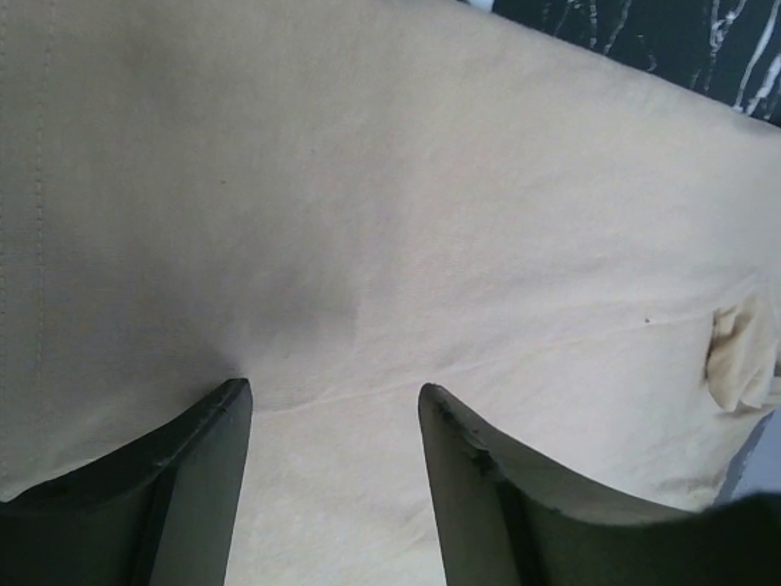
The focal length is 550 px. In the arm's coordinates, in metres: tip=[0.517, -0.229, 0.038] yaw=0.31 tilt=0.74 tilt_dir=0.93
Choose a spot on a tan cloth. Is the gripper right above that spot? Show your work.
Tan cloth: pixel (339, 188)
Spot straight below the gripper: (293, 359)
Error right in the picture ≈ 0.015 m
Error up in the picture ≈ 0.050 m
Picture right, in the arm's axes = (cos(yaw), sin(yaw)) = (cos(0.31), sin(0.31)) = (0.952, 0.305)
Picture up, in the arm's axes = (-sin(yaw), cos(yaw)) = (-0.305, 0.952)
Move = error right · picture right + error up · picture up = 0.015 · (0.952, 0.305) + 0.050 · (-0.305, 0.952) = (-0.001, 0.052) m
New position = tip + move = (0.517, -0.229) + (-0.001, 0.052) = (0.516, -0.177) m
Length of the move = √((-0.001)² + 0.052²) = 0.052 m
Lined up (within 0.02 m)? 0.052 ≥ 0.02, so no
